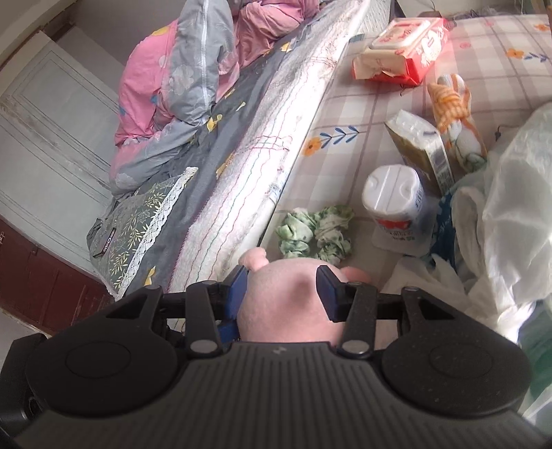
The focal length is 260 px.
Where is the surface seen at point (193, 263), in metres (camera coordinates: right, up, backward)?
(-0.103, -0.061, -0.290)

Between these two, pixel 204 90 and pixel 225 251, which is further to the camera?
pixel 204 90

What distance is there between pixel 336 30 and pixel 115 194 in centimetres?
111.0

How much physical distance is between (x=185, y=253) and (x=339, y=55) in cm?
49.0

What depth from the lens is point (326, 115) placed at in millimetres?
387

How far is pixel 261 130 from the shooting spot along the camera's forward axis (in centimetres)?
37.7

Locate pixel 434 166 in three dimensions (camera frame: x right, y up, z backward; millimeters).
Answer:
(125, 36, -181)

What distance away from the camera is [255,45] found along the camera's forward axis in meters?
0.89

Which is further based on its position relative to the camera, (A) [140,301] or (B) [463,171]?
(B) [463,171]

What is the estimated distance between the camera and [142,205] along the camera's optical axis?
1.681 feet

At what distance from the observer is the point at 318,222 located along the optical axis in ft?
0.85

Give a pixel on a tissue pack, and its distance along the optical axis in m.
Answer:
(421, 152), 0.173 m

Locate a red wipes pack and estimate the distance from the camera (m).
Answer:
[404,52], 0.280 m

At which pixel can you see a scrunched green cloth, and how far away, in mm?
(314,231), 265 mm

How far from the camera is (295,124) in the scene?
37.6 cm

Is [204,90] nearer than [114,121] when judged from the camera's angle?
Yes

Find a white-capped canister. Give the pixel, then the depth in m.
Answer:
(393, 204), 0.178 m

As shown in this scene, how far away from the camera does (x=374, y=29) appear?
0.73 m

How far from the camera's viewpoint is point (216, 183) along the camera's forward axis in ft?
1.30

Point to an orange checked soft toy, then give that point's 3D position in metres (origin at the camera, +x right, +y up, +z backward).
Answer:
(452, 100), at (0.180, 0.115, -0.207)

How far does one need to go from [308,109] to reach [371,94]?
10.7 cm

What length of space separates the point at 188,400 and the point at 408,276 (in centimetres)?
14.6
